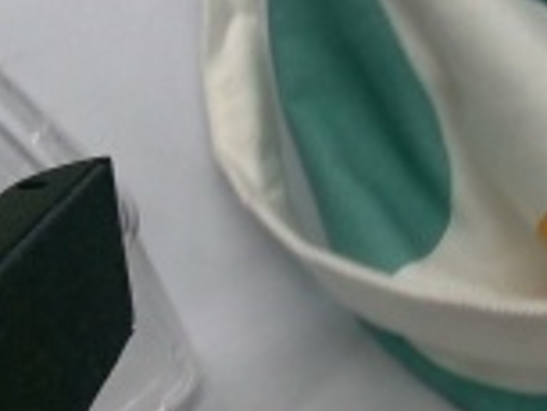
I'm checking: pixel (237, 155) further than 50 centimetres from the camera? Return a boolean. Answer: false
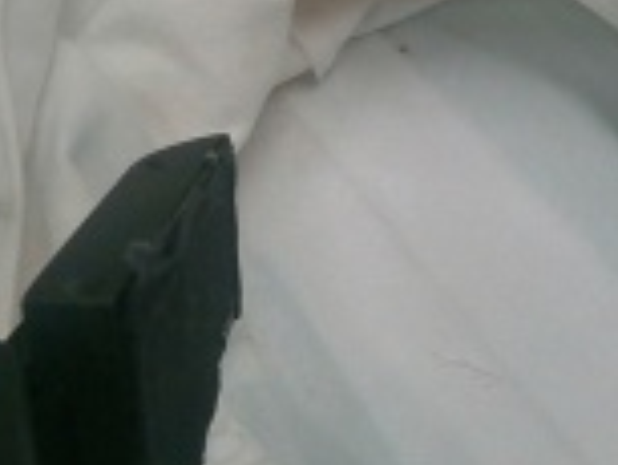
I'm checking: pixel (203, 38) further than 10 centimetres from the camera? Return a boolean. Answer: true
